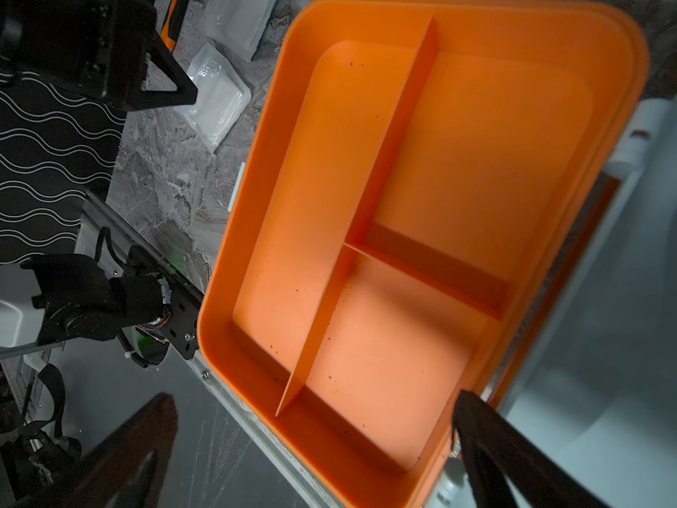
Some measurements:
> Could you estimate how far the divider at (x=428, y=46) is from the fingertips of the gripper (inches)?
The gap is 6.2 inches.
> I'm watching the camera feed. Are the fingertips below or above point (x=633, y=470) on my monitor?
In the photo, the fingertips are above point (x=633, y=470).
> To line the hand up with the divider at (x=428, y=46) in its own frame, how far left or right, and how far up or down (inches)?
Shift 2.0 inches right and 4.2 inches up.
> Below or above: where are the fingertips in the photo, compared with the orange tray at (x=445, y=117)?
The fingertips appear below the orange tray at (x=445, y=117) in the photo.
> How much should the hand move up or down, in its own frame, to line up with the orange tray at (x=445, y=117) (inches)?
The gripper should go 3.1 inches up.
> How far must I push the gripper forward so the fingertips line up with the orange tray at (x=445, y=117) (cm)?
The orange tray at (x=445, y=117): 9.2 centimetres.
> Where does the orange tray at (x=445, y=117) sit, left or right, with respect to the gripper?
That's right.
